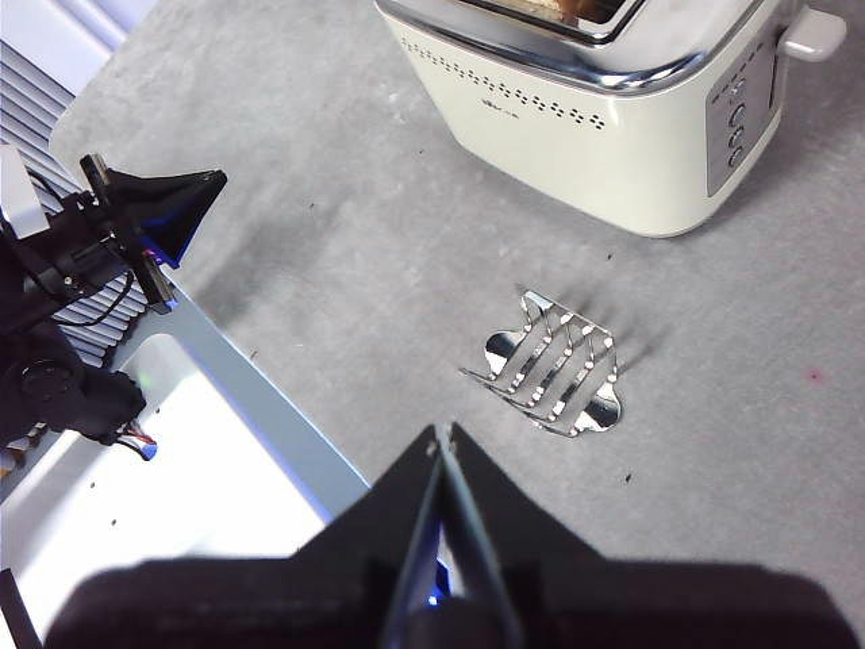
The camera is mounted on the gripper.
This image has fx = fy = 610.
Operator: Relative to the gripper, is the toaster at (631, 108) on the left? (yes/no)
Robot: no
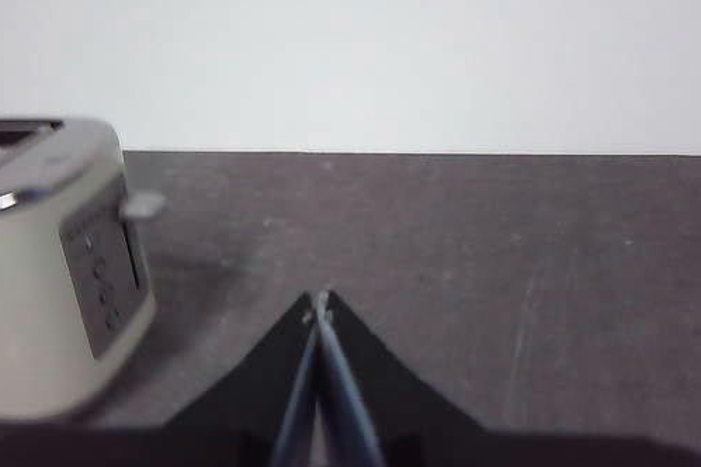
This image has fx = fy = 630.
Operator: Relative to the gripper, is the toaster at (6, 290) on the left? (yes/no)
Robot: yes
